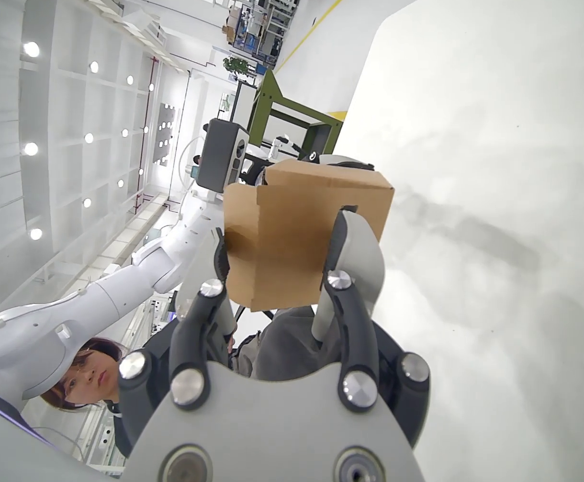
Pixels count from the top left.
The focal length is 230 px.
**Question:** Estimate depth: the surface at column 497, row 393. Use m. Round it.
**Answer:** 0.18 m

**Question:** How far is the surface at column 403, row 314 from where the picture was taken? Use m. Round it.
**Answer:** 0.29 m

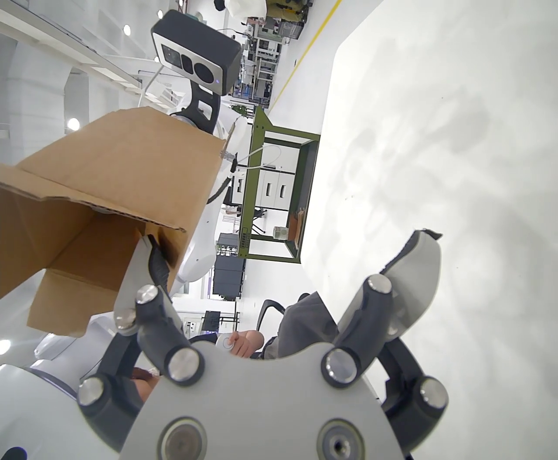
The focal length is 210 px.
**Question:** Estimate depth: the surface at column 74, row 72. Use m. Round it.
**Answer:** 3.64 m

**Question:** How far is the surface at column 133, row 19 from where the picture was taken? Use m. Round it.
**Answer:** 4.08 m

